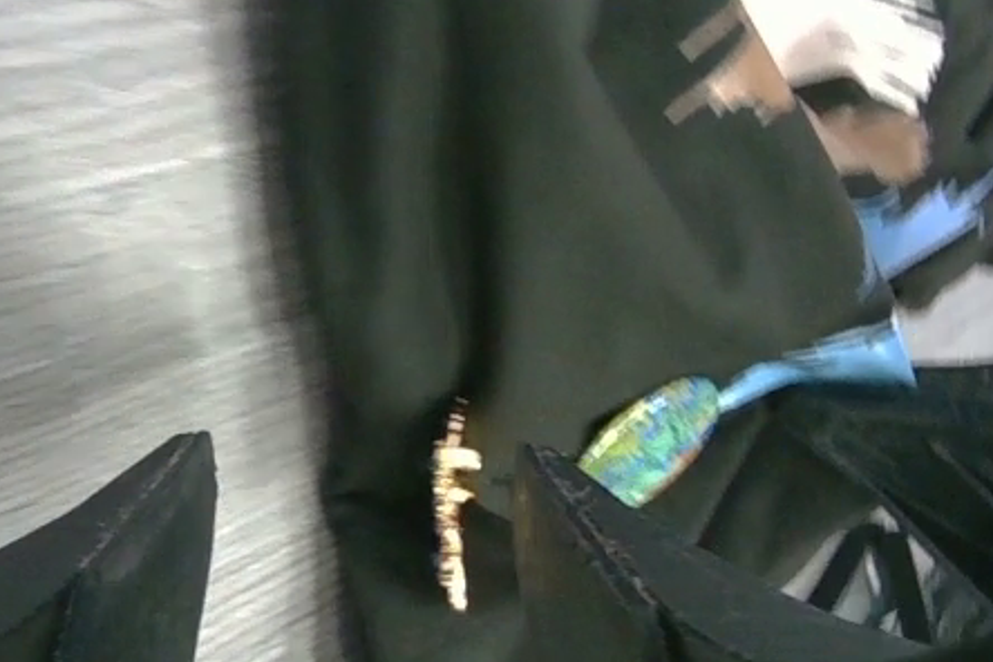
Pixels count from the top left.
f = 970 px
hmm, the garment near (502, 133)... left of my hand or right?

right

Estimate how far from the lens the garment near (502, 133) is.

about 163mm

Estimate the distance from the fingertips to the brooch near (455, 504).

about 47mm

